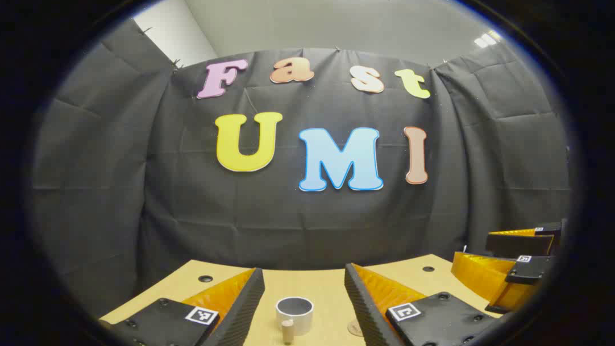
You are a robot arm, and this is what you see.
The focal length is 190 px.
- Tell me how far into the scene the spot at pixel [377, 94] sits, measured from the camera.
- The spot at pixel [377, 94] is at a depth of 30.8 inches.
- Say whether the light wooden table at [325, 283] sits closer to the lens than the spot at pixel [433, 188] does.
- Yes.
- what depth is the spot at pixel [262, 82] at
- From the viewpoint of this photo, the spot at pixel [262, 82] is 30.2 inches away.
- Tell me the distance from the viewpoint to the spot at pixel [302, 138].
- In camera coordinates, the spot at pixel [302, 138] has a depth of 28.8 inches.
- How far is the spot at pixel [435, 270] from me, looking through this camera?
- In this image, the depth of the spot at pixel [435, 270] is roughly 18.8 inches.
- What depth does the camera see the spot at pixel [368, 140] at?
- The distance from the camera to the spot at pixel [368, 140] comes out to 29.2 inches.
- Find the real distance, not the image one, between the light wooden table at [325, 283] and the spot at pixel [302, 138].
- distance from the light wooden table at [325, 283] to the spot at pixel [302, 138] is roughly 25.3 inches
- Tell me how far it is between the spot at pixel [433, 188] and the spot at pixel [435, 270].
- The straight-line distance between the spot at pixel [433, 188] and the spot at pixel [435, 270] is 17.8 inches.
